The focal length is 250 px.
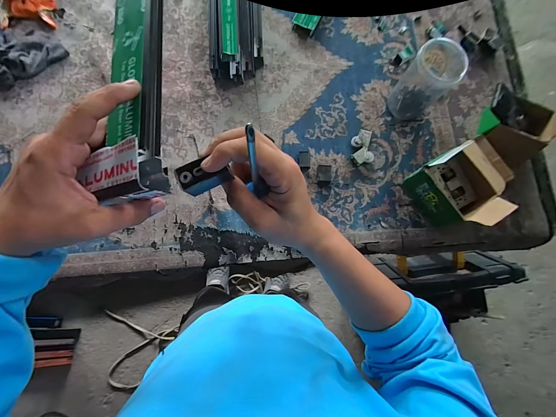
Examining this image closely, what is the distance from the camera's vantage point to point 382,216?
63.2cm

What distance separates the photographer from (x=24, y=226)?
0.602 feet

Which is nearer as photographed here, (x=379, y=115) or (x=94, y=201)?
(x=94, y=201)

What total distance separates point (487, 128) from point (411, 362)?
0.660m

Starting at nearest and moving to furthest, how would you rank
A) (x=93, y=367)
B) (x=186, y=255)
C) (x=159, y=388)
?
(x=159, y=388), (x=186, y=255), (x=93, y=367)

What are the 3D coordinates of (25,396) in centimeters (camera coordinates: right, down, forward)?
(-121.7, 90.5, 122.6)

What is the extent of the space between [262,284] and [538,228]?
1.066 metres

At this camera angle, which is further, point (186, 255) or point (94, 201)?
point (186, 255)

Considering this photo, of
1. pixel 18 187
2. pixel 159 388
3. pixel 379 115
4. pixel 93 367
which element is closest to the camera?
pixel 18 187

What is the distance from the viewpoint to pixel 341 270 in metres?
0.265

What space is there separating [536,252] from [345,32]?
1.625 metres

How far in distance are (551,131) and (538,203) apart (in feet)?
0.578

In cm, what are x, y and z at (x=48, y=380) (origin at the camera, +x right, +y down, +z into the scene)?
(-113.4, 85.0, 125.6)

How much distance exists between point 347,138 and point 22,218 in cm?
63.8

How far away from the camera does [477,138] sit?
0.630m

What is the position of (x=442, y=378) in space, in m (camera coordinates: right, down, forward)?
(0.159, 0.164, 0.246)

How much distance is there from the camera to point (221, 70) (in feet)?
2.178

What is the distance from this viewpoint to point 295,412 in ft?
0.745

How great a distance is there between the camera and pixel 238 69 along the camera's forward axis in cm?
66.3

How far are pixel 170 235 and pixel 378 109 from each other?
631mm

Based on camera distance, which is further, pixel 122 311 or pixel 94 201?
pixel 122 311

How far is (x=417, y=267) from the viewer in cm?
106.2

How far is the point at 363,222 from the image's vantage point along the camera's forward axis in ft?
2.060
